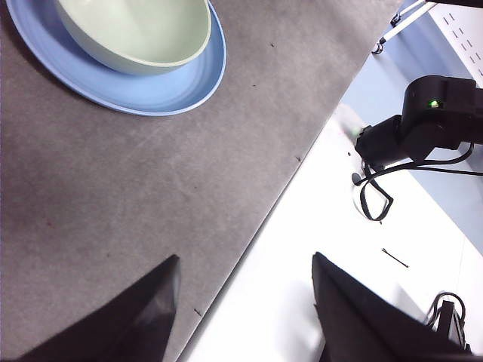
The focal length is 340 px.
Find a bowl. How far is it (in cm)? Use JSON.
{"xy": [136, 37], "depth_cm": 34.6}
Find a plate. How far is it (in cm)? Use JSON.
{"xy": [175, 92], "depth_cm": 35.0}
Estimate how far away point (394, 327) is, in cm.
7.5
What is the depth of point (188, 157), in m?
0.342
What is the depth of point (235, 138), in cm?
38.3
